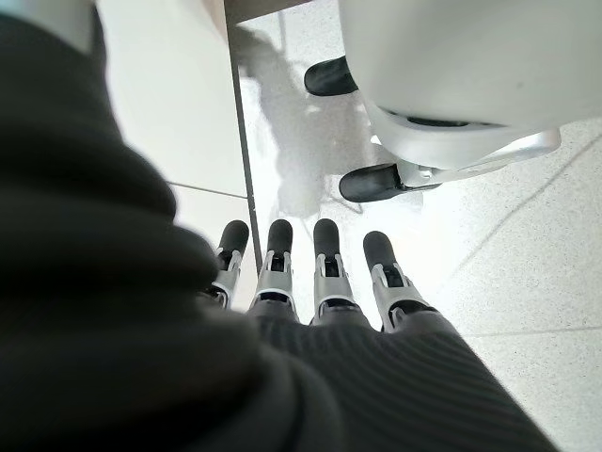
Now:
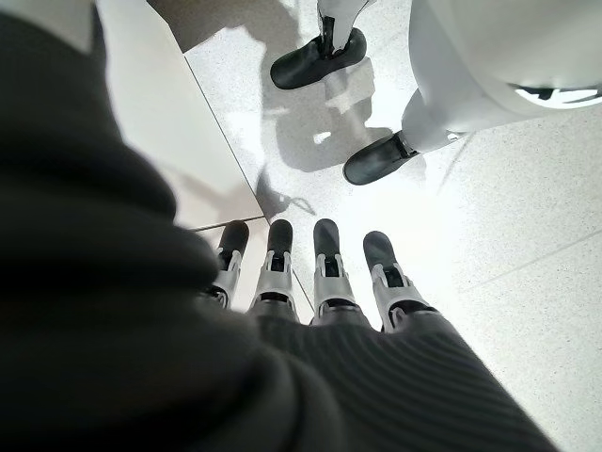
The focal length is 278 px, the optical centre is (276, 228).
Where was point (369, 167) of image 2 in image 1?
[363, 187]
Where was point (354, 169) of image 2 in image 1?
[349, 184]
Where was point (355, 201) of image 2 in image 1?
[341, 214]
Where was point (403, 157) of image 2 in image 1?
[397, 188]
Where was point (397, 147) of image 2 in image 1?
[394, 176]
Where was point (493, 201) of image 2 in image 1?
[473, 261]
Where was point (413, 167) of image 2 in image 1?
[409, 199]
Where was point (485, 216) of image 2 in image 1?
[461, 272]
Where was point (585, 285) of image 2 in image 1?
[538, 376]
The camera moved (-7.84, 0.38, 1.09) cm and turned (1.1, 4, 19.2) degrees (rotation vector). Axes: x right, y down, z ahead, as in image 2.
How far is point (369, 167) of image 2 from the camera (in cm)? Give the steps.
Match in image 1: (363, 187)
Lens distortion: small
With the camera's turn undone = (363, 187) rotated by (-1.1, -4, -19.2) degrees = (325, 170)
Parallax in x = 325 - 369 = -44 px
Pixels from centre = 325 - 276 = 49 px
Depth = (focal length · move right - pixels from centre · move ahead) / parallax = (278 · (-7.84) - 49 · 1.09) / (-44) = (-2179.52 - 53.41) / (-44) = -2232.93 / (-44) = 50.7 cm
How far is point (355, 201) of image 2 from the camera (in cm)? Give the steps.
Match in image 1: (341, 214)
Lens distortion: small
With the camera's turn undone = (341, 214) rotated by (-1.1, -4, -19.2) degrees = (314, 202)
Parallax in x = 314 - 355 = -41 px
Pixels from centre = 314 - 276 = 38 px
Depth = (focal length · move right - pixels from centre · move ahead) / parallax = (278 · (-7.84) - 38 · 1.09) / (-41) = (-2179.52 - 41.42) / (-41) = -2220.94 / (-41) = 54.2 cm
